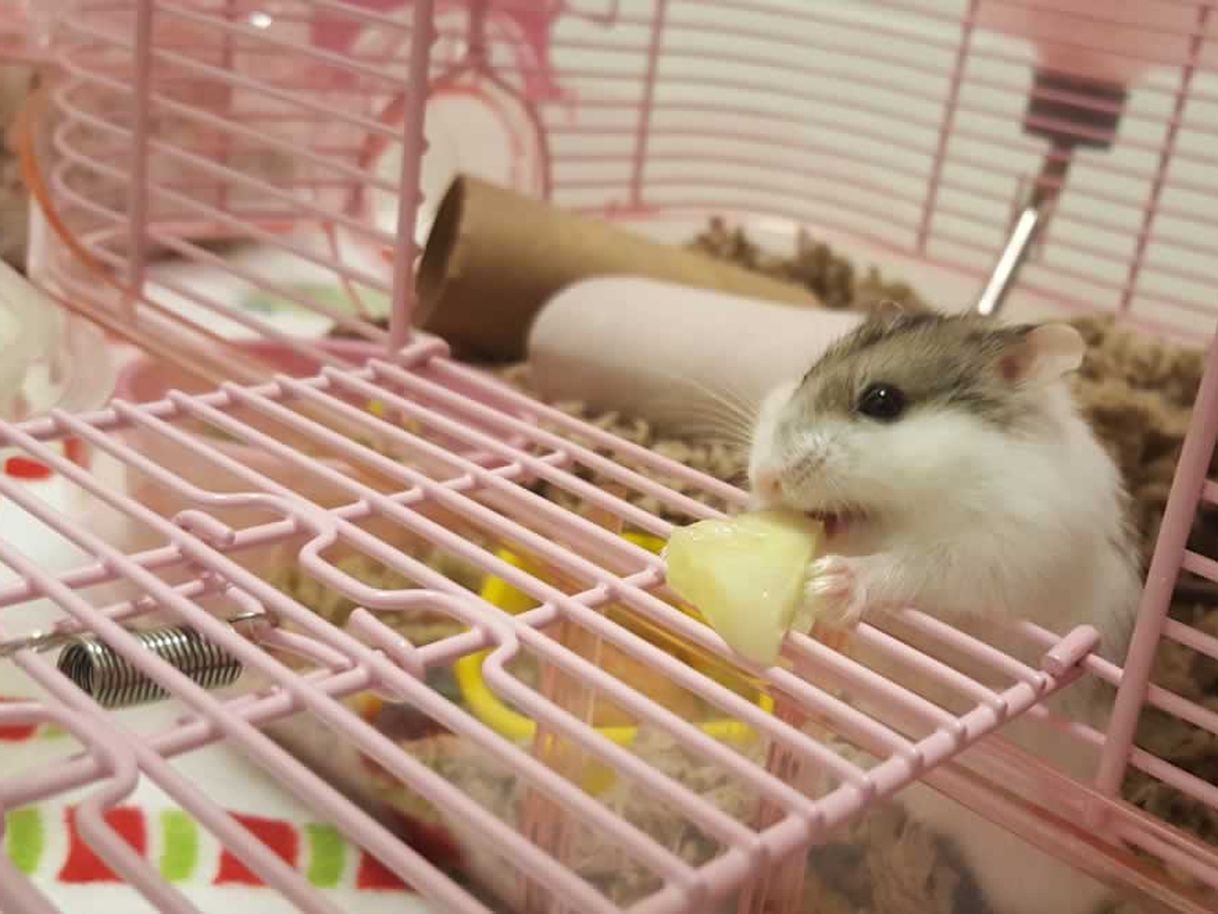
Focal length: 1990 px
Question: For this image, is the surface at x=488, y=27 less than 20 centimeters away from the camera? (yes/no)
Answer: no

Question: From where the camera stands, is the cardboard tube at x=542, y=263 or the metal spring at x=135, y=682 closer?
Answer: metal spring

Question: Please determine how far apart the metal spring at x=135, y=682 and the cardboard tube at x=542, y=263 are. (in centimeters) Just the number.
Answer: 23.1

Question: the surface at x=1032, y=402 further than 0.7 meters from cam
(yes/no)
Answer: no

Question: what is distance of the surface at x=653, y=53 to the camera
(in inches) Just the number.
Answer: 20.4

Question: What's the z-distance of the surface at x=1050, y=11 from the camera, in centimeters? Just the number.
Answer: 46.2

